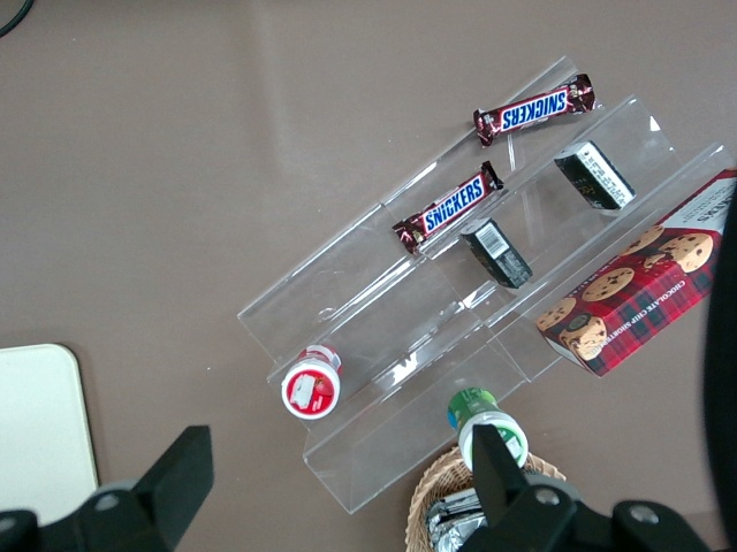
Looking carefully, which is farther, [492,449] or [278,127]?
[278,127]

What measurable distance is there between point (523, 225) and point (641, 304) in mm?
250

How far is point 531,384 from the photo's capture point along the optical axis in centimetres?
60.9

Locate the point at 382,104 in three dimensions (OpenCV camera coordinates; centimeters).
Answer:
(0.9, -21.4, 58.0)

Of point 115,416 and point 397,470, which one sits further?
point 115,416

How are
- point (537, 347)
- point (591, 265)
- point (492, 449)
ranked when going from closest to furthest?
point (492, 449) < point (537, 347) < point (591, 265)

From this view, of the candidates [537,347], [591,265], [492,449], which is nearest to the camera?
[492,449]

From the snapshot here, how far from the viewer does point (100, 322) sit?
59.2cm

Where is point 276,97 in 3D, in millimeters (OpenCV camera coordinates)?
(-124, -221, 577)

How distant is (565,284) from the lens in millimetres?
537

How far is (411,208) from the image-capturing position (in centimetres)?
58.6

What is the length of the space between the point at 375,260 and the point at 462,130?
200 millimetres

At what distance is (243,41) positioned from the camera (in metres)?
0.571

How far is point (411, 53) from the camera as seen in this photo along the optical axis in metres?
0.576

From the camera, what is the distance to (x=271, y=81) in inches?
22.65

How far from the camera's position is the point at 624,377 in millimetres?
609

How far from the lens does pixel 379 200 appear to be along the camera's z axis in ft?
1.928

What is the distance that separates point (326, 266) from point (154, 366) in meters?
0.260

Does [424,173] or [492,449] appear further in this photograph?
[424,173]

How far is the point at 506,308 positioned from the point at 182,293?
40.3cm

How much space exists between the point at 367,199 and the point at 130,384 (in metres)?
0.392

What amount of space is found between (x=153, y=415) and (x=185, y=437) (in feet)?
1.810

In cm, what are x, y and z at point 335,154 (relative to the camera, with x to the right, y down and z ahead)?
(-5.1, -15.1, 58.4)
